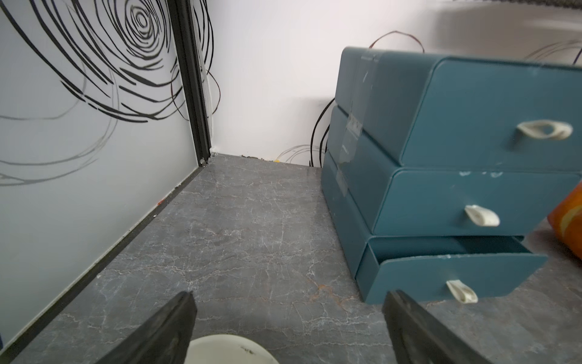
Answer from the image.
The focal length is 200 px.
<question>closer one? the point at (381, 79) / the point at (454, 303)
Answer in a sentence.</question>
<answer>The point at (381, 79) sits closer.</answer>
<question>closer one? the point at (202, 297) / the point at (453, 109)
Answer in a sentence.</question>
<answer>The point at (453, 109) sits closer.</answer>
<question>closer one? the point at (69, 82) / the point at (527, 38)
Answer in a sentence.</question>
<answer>The point at (69, 82) sits closer.</answer>
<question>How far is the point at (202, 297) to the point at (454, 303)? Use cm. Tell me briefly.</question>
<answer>About 29.4 cm.</answer>
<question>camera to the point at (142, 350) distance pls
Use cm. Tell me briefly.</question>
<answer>Close to 6.3 cm.</answer>
